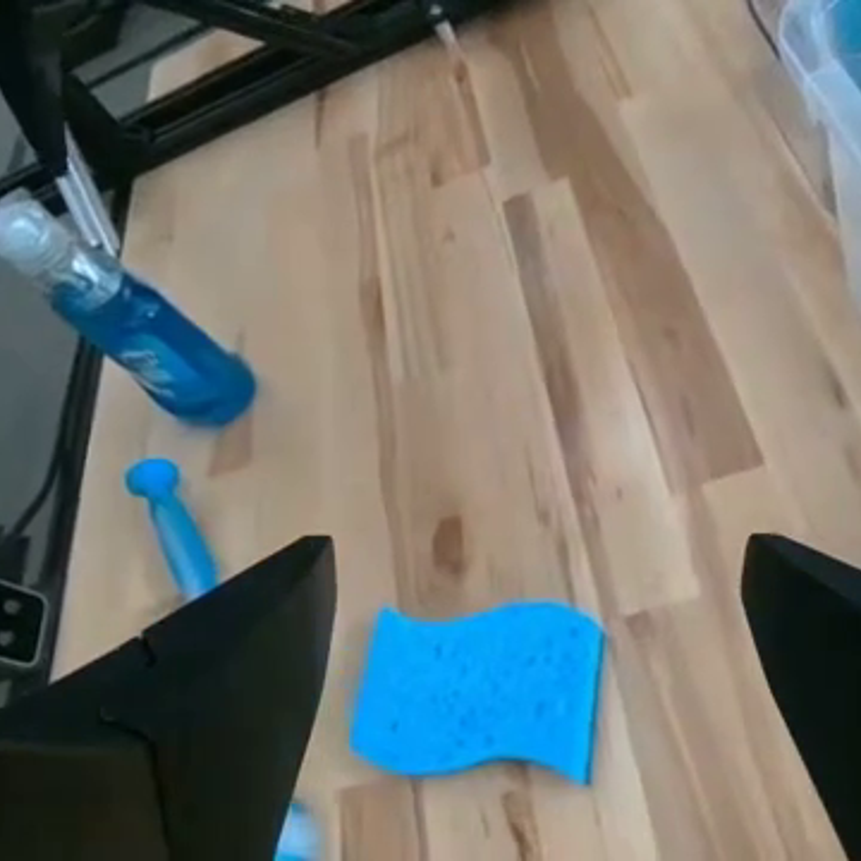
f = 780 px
How far must the jaws travel forward to reach the level of the blue sponge at (481, 692) (inches)?
~6.6 inches
Operator question: how far should I jog the arm left/right and up/down to center on the blue sponge at (481, 692) (inches)?
Left: 0.4 inches and down: 6.3 inches
